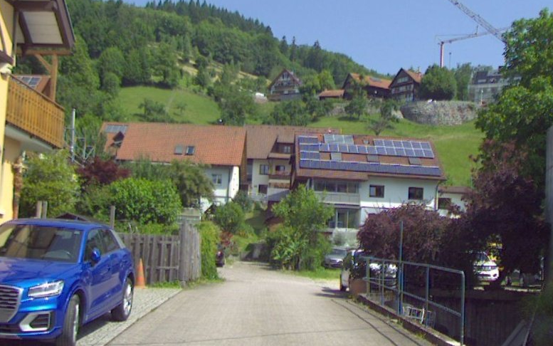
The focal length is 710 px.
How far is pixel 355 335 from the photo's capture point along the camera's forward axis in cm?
1045

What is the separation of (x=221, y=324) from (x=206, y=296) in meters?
5.34

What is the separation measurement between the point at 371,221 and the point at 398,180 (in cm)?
5199

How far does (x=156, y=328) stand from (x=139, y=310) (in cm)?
209

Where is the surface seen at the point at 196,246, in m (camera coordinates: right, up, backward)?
(-2.63, -2.37, -23.14)

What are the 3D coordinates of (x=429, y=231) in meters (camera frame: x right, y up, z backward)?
(4.28, -1.59, -19.91)

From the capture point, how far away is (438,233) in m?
20.0

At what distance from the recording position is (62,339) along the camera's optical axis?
825 centimetres

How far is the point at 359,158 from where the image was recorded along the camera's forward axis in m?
73.1

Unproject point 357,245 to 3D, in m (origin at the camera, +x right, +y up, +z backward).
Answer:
(2.38, -2.07, -20.65)

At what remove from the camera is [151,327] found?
34.8ft

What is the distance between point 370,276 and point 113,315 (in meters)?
11.2

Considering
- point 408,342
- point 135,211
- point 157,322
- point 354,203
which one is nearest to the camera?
point 408,342

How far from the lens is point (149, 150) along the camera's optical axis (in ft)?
252

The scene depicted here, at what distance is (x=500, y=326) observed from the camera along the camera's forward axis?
1990 cm

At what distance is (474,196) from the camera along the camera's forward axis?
1981 cm

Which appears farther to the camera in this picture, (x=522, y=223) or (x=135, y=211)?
(x=135, y=211)

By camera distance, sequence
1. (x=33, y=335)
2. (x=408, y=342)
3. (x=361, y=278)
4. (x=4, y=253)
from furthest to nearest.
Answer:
(x=361, y=278) → (x=408, y=342) → (x=4, y=253) → (x=33, y=335)

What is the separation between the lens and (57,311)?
7.90 meters

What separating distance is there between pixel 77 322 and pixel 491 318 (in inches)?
566

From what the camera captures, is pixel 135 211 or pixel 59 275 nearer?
pixel 59 275

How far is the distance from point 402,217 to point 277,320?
30.3 feet

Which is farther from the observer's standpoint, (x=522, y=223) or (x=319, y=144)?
(x=319, y=144)
